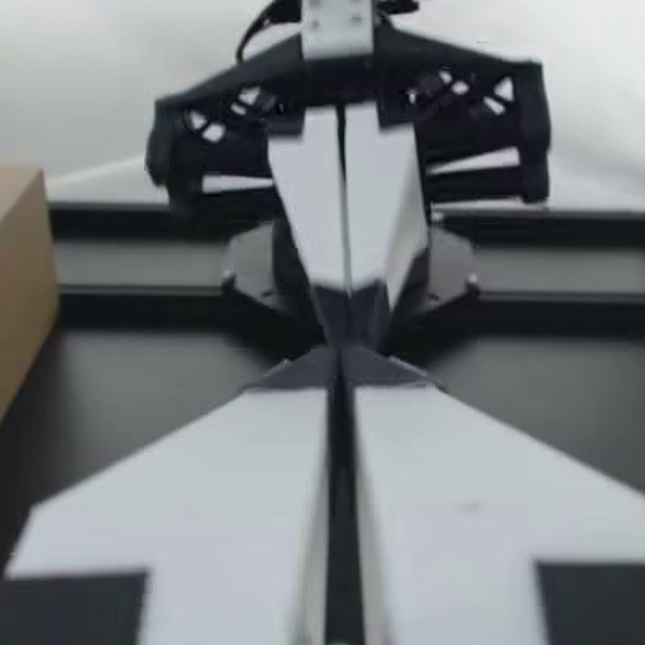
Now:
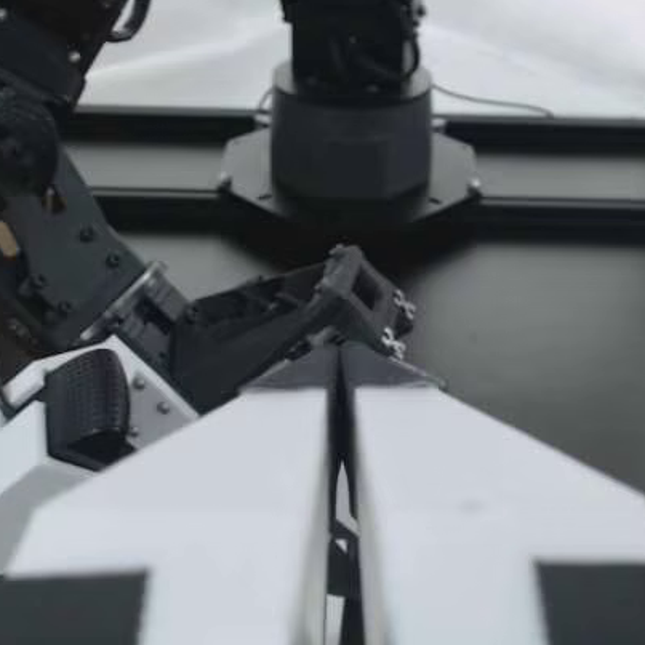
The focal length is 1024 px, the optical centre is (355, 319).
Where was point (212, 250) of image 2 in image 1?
[215, 346]
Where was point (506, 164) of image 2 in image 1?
[503, 257]
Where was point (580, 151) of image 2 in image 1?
[575, 244]
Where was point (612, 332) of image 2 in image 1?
[610, 427]
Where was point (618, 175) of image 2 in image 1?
[613, 267]
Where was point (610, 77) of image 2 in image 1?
[604, 170]
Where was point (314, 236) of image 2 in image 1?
[316, 333]
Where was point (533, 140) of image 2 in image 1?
[530, 233]
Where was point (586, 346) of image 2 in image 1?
[585, 442]
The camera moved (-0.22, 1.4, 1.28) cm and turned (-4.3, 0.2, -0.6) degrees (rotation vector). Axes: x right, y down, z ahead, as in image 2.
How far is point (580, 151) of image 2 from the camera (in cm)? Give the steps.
In image 1: (575, 244)
Lens distortion: small
With the camera's turn undone = (575, 244) rotated by (4.3, -0.2, 0.6) degrees = (574, 169)
Parallax in y = 169 - 151 = 18 px
Pixels from centre = 169 - 319 = -150 px
Depth = (focal length × move down - pixels from centre × move ahead) / parallax = (1024 × 1.4 - (-150) × 1.28) / 18 = (1433.6 - (-192)) / 18 = 1625.6 / 18 = 90.3 cm
